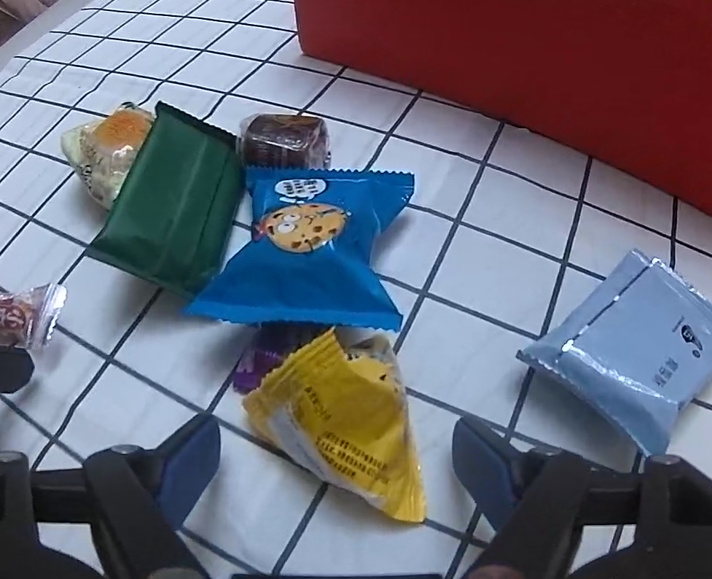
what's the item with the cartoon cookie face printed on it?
It's a sealed blue snack packet.
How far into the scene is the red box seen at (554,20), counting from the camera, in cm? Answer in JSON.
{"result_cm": 19.6}
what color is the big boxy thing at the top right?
red
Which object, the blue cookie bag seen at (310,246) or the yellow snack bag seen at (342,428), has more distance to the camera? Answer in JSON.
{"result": "blue cookie bag"}
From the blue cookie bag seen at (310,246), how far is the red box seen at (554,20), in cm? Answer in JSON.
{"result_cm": 14.3}
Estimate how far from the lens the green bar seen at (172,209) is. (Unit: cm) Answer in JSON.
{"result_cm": 19.8}
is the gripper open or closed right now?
open
